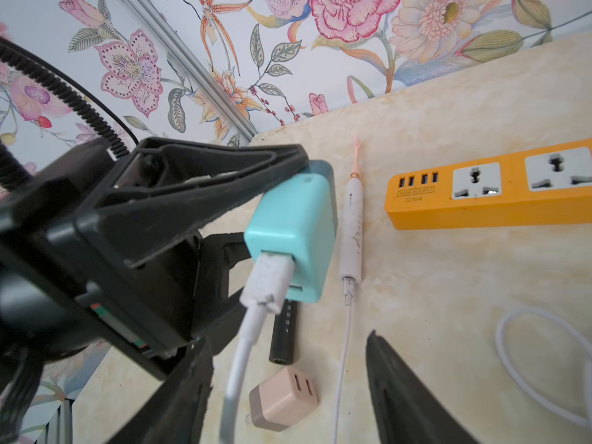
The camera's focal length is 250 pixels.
Q: I wonder if the black cylinder @ <284, 334> is further away from the camera than the teal adapter @ <292, 215>.
[A] Yes [B] No
A: A
Q: Is the toothbrush @ <352, 215> farther from the camera than the pink adapter @ <281, 398>, or is it the other way around?
[A] the toothbrush [B] the pink adapter
A: A
Q: Distance of the spot at <551, 331> from the lens?
[A] 362 millimetres [B] 165 millimetres [C] 75 millimetres
A: B
Q: camera to the spot at <316, 202> distance pls
[A] 46 millimetres [B] 12 millimetres [C] 23 millimetres [D] 92 millimetres
A: D
Q: The toothbrush @ <352, 215> and the teal adapter @ <292, 215>: distance?
[A] 479 millimetres [B] 1033 millimetres [C] 222 millimetres
A: C
Q: Say how much deeper the spot at <456, 87> sits than the spot at <463, 286>.
[A] 126 millimetres [B] 221 millimetres
A: A
